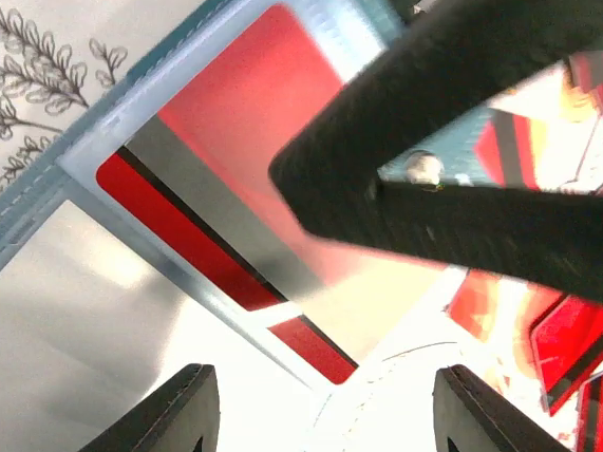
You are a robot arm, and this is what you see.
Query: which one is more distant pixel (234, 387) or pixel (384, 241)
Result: pixel (234, 387)
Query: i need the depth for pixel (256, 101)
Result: approx. 4.0 inches
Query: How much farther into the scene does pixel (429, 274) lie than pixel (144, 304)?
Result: approx. 1.1 inches
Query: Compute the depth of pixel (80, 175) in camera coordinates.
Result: approx. 3.8 inches
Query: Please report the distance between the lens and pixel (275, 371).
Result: approx. 5.3 inches
